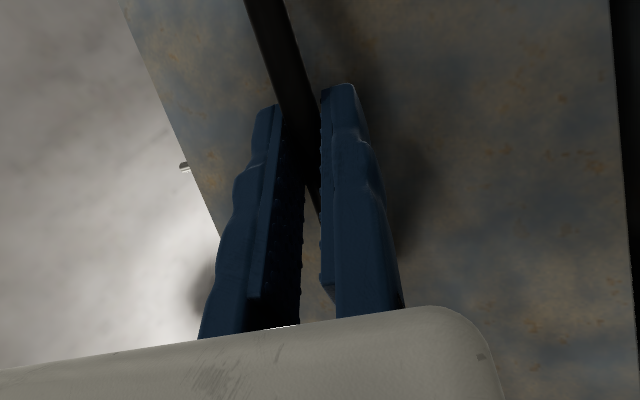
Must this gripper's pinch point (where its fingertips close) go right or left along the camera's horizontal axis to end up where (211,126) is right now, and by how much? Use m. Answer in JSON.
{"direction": "left", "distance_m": 0.055}

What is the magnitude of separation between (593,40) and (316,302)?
15.8cm

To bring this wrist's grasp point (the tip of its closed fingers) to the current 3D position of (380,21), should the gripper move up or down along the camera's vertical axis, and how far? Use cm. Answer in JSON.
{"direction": "up", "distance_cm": 3.3}

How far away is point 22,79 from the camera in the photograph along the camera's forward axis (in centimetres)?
138.7

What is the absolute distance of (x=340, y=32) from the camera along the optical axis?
0.139 m

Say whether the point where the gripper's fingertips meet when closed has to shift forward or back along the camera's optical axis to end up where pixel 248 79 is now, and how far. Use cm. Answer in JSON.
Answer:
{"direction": "forward", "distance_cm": 2.8}

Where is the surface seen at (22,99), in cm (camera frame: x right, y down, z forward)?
(-111.1, -37.5, 138.4)

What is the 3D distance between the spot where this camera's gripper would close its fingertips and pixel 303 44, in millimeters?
35

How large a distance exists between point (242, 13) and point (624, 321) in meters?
0.192

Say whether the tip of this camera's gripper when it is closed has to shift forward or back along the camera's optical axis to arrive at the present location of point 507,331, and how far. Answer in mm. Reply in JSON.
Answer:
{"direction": "forward", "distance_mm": 29}

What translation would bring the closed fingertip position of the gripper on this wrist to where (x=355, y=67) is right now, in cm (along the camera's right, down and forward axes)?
(1.0, -2.0, 0.9)

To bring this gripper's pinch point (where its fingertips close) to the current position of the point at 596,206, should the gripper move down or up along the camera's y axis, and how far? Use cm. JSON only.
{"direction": "down", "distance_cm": 3.3}

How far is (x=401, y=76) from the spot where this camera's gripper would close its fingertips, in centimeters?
3.1

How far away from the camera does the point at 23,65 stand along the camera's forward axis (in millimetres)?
1392

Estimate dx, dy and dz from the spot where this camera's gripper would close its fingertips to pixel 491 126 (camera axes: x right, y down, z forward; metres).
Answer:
(0.058, 0.004, -0.001)

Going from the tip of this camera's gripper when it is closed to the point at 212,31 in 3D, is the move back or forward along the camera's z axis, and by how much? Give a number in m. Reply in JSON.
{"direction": "forward", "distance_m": 0.025}

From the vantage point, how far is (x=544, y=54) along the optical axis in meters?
0.119

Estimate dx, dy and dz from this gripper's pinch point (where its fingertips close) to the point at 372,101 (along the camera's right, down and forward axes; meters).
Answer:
(0.017, -0.008, 0.012)

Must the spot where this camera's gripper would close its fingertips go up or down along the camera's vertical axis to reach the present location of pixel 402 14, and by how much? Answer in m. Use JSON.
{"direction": "up", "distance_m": 0.034}

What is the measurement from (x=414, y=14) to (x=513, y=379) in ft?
0.533
